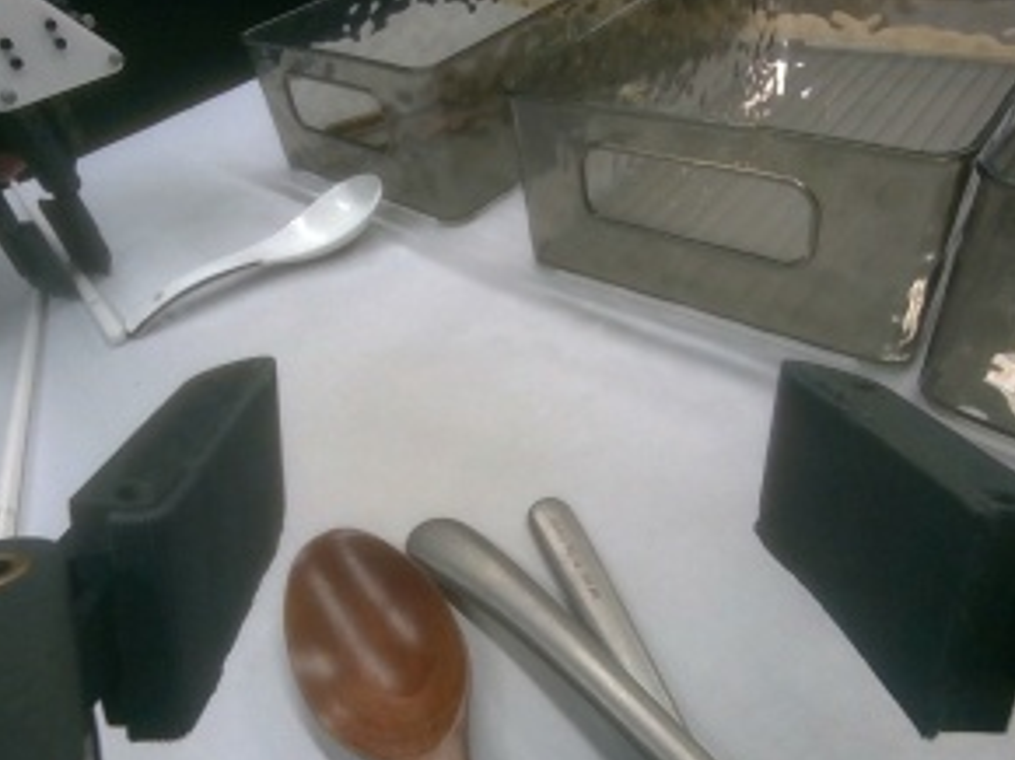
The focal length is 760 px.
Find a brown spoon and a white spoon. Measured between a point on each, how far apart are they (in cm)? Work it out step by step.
Brown spoon: pixel (379, 663), depth ~ 17.9 cm
White spoon: pixel (327, 222), depth ~ 36.4 cm
Difference in the image plane ~ 14.2 cm
Depth difference = 36.4 - 17.9 = 18.5 cm
Straight-line distance = sqrt(difference in the image plane**2 + depth difference**2) = sqrt(14.2**2 + 18.5**2) = 23.3 cm
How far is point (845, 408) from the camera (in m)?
0.086
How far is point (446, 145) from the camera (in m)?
0.336
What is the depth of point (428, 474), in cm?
24.8
